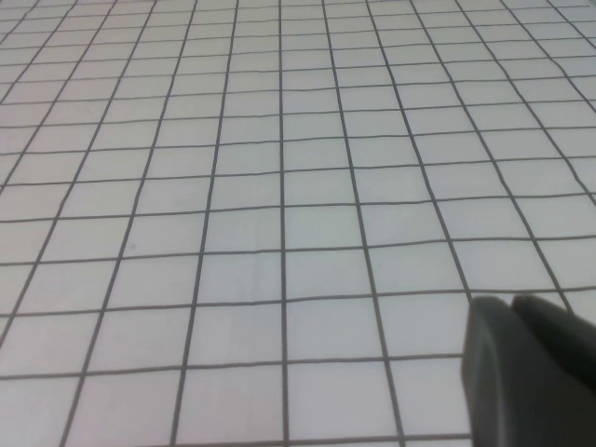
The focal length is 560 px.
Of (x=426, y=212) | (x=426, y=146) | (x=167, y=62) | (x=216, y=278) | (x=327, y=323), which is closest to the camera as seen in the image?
(x=327, y=323)

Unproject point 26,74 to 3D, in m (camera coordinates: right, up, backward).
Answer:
(-0.240, 0.142, -0.516)

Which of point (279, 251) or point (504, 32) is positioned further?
point (504, 32)

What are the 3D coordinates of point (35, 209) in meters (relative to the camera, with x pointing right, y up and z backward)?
(-0.164, 0.013, -0.365)

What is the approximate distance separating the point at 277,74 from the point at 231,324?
276 mm

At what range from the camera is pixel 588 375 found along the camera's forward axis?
0.282ft

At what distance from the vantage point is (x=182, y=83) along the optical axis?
486 mm

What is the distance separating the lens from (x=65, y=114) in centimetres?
45.6

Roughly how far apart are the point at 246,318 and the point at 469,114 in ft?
0.806

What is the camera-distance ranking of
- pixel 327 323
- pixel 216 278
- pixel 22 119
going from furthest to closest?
pixel 22 119, pixel 216 278, pixel 327 323

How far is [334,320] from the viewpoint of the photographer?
0.927 feet

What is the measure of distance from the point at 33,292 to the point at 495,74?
384 mm

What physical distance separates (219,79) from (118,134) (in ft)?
0.352

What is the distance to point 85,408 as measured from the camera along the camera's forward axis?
0.834 feet

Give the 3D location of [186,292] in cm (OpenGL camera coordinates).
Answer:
(-5.6, -3.4, -30.3)

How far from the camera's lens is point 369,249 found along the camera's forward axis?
1.050 feet

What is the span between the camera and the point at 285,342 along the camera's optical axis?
27.4 cm

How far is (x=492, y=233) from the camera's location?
0.324 m

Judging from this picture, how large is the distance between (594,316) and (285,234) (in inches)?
6.55

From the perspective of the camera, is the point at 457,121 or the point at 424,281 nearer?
the point at 424,281

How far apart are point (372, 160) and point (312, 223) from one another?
2.99 inches

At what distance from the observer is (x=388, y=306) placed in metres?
0.287
